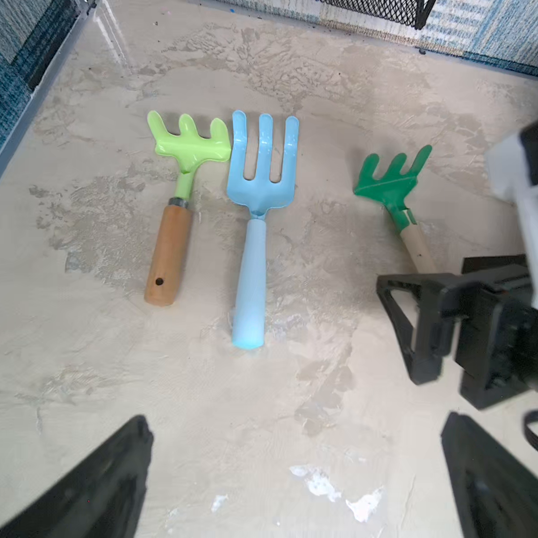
**Question:** Judging by the camera image, is 'the gripper is not to the right of the brown handle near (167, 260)' false or true?
**Answer:** false

**Question:** From the camera's view, the space between the brown handle and the light blue hand rake lies on which side of the brown handle, right or left?
**Answer:** right

